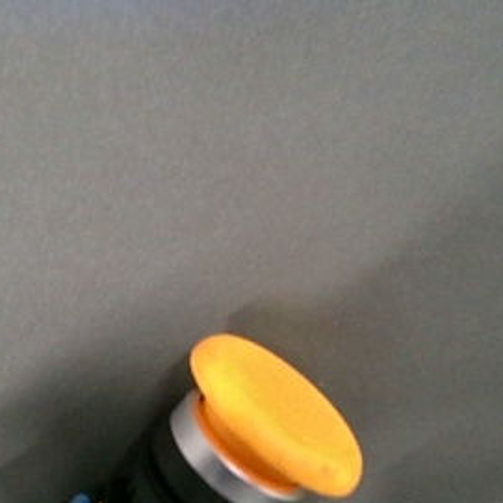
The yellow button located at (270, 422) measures two centimetres across.
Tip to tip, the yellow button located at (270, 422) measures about four centimetres.
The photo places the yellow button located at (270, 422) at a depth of twelve centimetres.
